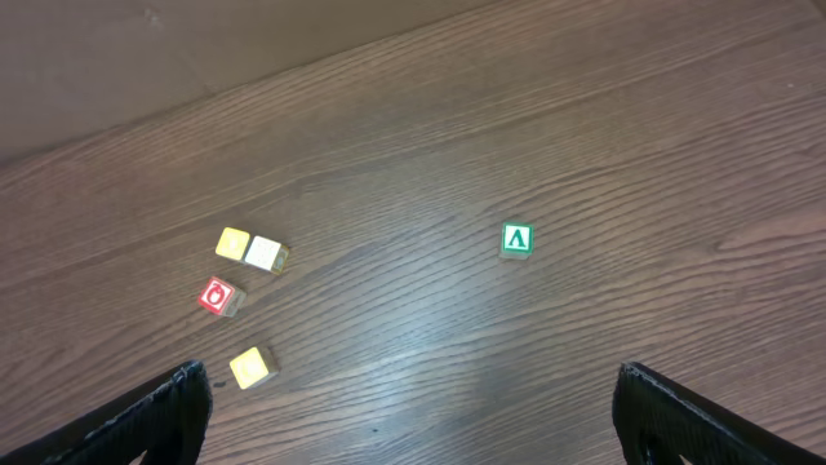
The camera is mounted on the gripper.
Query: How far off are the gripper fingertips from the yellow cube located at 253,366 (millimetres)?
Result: around 353 mm
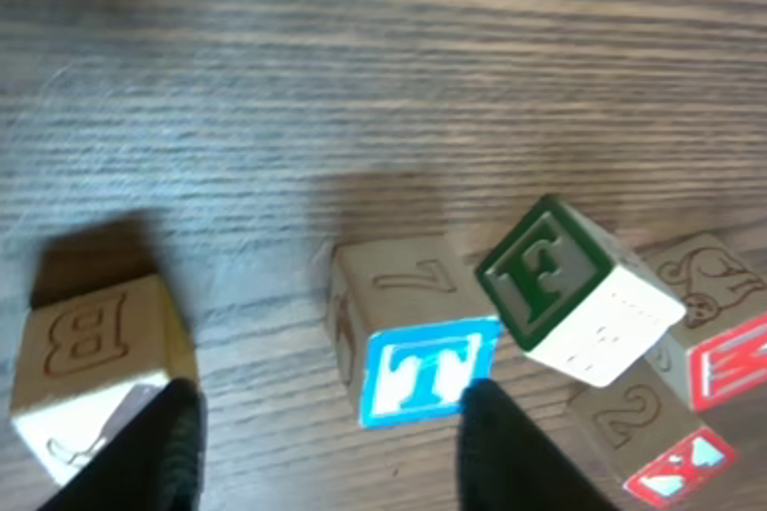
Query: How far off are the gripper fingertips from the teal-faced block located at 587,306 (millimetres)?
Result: around 74 mm
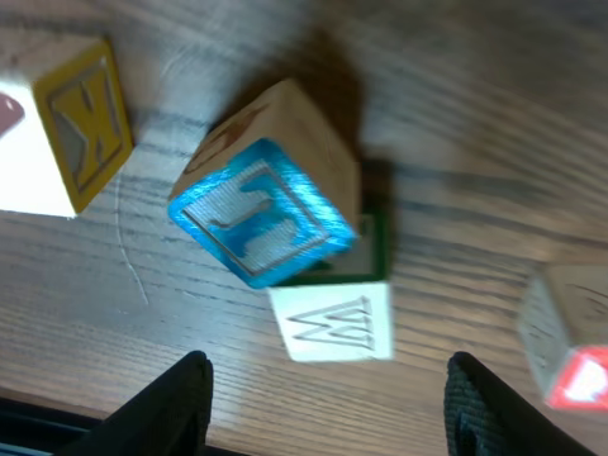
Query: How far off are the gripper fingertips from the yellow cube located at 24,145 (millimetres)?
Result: around 77 mm
